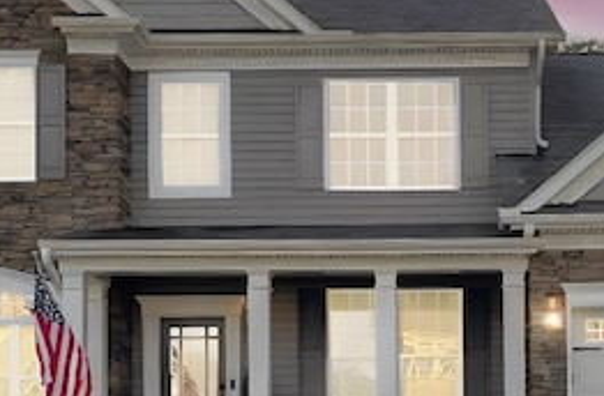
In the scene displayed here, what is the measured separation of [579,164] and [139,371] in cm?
701

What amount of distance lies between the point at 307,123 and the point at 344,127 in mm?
546

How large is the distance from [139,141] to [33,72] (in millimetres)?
1717

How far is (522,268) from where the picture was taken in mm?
14827

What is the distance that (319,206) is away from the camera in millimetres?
17160

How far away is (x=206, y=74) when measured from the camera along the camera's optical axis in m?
17.6

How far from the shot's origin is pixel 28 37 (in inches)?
659

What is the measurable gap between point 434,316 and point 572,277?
8.68ft

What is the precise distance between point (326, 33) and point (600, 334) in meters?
5.91

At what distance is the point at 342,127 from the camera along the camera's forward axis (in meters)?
17.4

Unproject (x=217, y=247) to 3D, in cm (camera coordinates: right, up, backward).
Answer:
(-107, -65, -1546)

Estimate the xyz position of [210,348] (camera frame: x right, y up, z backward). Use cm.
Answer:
(-132, -221, -1742)

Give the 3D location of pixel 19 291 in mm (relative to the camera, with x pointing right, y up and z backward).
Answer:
(-3744, -1267, -16357)

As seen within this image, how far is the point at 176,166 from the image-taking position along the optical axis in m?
17.5

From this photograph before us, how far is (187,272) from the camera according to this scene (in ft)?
52.2

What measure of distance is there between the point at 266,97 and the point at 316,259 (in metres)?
3.09

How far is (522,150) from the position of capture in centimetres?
1693

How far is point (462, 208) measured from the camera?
16.8 meters
